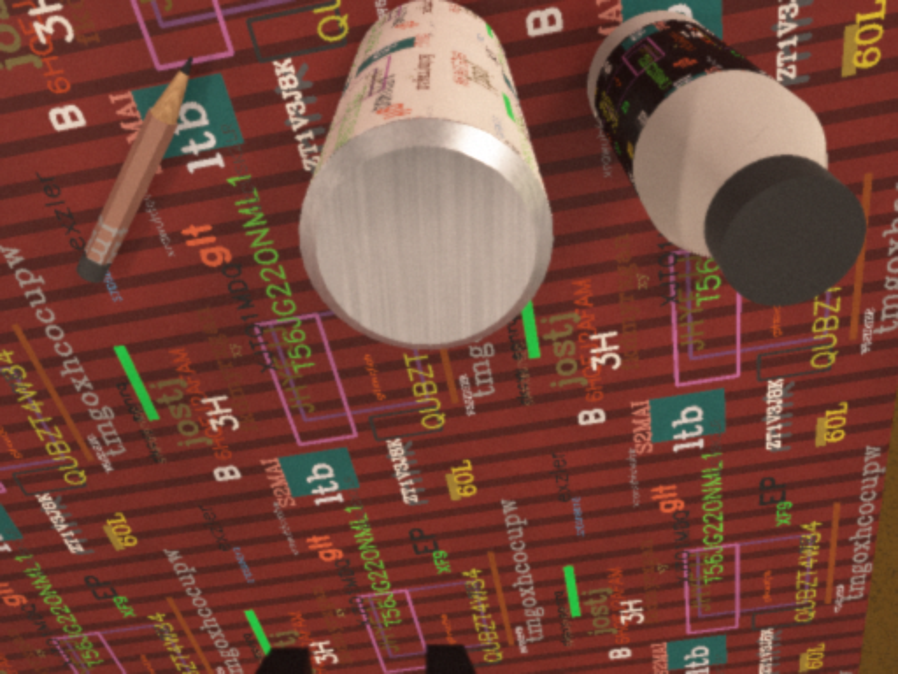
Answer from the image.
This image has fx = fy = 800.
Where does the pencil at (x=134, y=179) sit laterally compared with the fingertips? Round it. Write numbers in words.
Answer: Left by ten centimetres
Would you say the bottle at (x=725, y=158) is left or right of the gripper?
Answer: Right
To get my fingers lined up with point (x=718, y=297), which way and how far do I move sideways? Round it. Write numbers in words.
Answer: Right by twelve centimetres
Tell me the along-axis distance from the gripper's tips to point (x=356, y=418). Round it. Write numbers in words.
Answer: Twenty-two centimetres
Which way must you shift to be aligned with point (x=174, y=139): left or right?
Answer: Left
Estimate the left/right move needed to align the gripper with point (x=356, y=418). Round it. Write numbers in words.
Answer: Left by three centimetres
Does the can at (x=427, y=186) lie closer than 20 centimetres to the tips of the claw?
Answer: Yep
